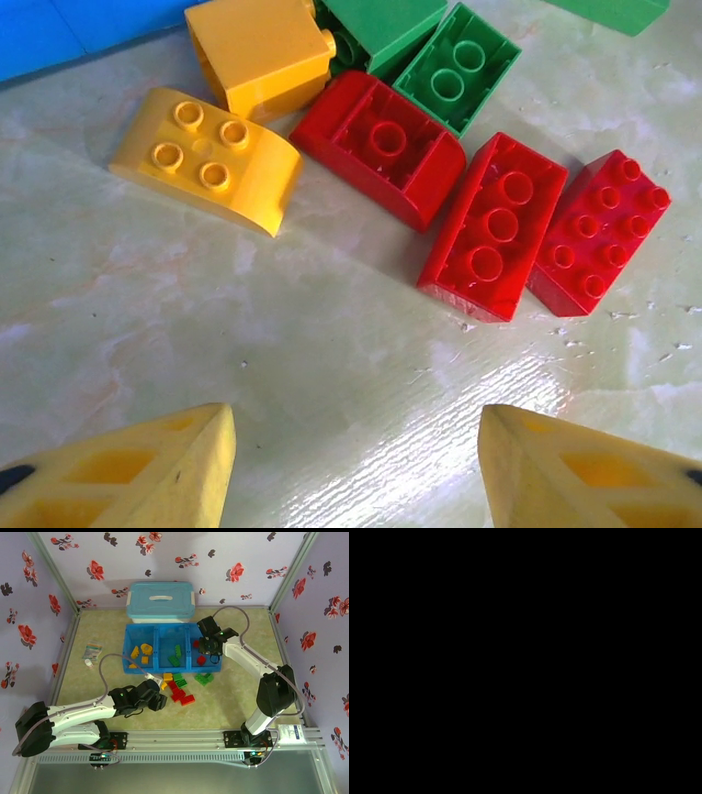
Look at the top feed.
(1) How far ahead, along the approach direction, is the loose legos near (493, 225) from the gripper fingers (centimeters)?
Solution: approx. 7.8 centimetres
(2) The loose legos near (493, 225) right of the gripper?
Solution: yes
